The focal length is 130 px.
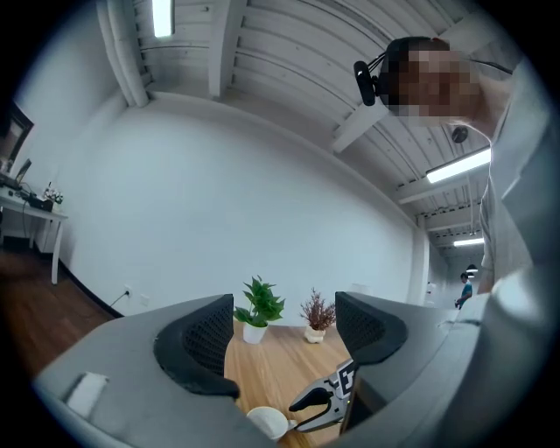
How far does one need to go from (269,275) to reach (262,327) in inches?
29.22

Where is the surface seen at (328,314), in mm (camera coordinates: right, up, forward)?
(247, -476, 595)

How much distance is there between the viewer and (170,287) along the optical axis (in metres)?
0.916

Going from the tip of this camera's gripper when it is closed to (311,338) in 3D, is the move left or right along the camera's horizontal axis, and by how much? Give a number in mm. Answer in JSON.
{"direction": "right", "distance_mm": 148}

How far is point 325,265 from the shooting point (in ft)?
4.636

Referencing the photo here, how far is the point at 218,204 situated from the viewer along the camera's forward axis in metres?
1.177

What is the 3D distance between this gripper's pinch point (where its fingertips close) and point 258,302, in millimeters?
523

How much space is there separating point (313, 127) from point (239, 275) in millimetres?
2018

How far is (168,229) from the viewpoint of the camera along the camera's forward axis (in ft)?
3.267

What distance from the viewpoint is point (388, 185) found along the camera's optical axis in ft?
6.363

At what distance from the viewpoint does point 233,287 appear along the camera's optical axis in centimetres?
110.1

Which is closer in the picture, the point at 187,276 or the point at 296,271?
the point at 187,276

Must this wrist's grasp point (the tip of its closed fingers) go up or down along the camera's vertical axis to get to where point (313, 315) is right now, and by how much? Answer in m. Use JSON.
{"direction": "down", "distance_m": 0.439}

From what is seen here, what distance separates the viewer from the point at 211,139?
124.0 centimetres

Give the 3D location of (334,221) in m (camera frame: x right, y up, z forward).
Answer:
(0.646, 0.031, 1.542)

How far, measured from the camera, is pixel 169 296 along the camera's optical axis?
0.897m

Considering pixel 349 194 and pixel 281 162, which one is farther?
pixel 349 194

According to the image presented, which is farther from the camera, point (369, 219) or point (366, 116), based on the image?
point (369, 219)

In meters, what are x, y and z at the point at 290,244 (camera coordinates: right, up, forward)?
(0.095, -0.206, 1.329)

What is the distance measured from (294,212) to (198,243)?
99.4 centimetres

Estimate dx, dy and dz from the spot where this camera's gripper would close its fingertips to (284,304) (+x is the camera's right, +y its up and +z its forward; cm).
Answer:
(2.4, -75.8, 109.7)

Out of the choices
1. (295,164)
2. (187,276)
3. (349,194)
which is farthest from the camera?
(349,194)

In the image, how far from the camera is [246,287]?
113.6cm

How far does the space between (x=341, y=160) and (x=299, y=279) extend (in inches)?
63.26

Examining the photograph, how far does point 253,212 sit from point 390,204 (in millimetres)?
2374

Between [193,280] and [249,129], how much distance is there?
1.766 meters

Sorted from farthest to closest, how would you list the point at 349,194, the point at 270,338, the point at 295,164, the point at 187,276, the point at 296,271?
1. the point at 349,194
2. the point at 295,164
3. the point at 296,271
4. the point at 187,276
5. the point at 270,338
